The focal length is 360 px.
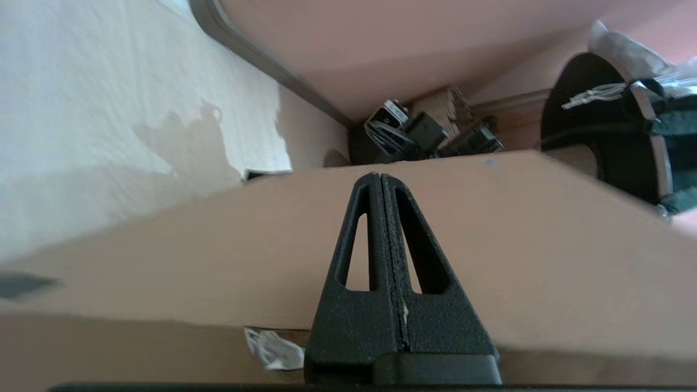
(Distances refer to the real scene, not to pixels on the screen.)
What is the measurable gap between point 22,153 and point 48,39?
0.367ft

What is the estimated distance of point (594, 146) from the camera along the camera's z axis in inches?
31.22

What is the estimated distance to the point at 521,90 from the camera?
45.37 inches

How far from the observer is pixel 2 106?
26.4 cm

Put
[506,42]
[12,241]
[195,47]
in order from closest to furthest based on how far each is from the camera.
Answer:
[12,241]
[195,47]
[506,42]

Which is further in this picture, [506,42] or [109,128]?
[506,42]

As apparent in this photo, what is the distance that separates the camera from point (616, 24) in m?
0.798

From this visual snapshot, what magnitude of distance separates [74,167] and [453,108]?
92.7cm

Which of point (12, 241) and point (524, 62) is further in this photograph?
point (524, 62)

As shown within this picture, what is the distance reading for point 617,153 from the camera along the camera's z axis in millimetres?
724

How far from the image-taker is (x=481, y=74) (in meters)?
0.963

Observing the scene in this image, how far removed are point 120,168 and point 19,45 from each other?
0.393 feet

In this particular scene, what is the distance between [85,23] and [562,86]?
39.11 inches

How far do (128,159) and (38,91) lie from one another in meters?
0.089

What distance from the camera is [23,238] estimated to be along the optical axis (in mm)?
259

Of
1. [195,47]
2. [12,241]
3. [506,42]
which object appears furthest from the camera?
[506,42]

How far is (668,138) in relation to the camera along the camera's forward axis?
0.618 meters

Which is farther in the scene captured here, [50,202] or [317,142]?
[317,142]

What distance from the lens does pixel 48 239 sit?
27.5 cm

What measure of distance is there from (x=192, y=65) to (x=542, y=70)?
0.953m

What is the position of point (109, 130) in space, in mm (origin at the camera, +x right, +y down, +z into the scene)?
(-236, -68, 345)

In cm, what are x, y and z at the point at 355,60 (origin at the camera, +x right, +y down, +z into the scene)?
(1.3, -30.0, 75.9)

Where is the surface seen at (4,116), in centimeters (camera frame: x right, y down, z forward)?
(-26.0, -6.2, 26.4)
